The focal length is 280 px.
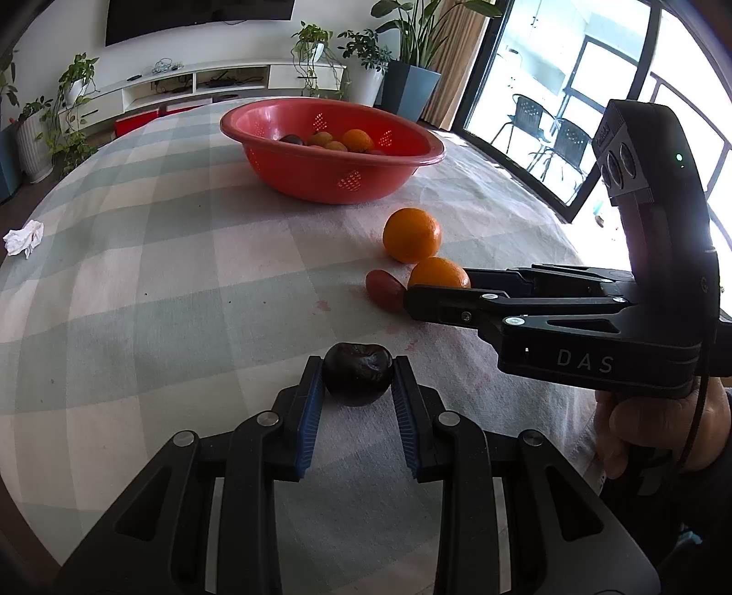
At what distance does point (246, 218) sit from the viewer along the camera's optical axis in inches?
7.70

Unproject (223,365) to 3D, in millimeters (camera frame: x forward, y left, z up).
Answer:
(124, 65, -35)

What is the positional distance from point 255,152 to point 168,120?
33.1 cm

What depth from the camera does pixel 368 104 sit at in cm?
184.4

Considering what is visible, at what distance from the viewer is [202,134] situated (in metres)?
0.29

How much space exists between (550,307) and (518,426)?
0.08 metres

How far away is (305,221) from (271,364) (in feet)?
0.38

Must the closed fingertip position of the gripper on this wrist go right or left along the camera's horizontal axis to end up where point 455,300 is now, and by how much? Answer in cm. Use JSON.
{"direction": "right", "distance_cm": 4.7}

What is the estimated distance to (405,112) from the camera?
198.4 centimetres

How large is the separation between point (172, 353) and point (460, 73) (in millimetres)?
2791

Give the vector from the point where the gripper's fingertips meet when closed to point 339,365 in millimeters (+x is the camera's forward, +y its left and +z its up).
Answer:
(-19, 7, 6)

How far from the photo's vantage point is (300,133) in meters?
0.28

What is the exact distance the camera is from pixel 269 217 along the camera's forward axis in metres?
0.20

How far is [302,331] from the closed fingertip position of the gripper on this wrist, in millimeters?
36

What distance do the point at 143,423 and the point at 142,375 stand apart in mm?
25

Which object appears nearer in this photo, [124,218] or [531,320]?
[531,320]

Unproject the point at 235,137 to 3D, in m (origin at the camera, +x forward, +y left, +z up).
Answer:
(0.158, 0.083, 0.105)

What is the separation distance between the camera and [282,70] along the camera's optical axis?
1370 millimetres

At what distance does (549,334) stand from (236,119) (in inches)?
10.54

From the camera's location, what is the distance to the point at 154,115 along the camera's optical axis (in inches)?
49.17

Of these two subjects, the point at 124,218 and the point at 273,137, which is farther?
the point at 273,137

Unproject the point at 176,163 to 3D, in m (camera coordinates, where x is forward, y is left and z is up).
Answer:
(0.233, 0.192, 0.138)

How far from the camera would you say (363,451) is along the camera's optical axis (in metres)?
0.11

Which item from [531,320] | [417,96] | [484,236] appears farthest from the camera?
[417,96]

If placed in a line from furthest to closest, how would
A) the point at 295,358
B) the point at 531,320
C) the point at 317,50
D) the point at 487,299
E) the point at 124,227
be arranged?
the point at 317,50 > the point at 124,227 > the point at 295,358 > the point at 487,299 > the point at 531,320

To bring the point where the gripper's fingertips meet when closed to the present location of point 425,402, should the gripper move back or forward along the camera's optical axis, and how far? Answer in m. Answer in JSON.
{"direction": "back", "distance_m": 0.040}

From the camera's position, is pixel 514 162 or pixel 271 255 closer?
pixel 271 255
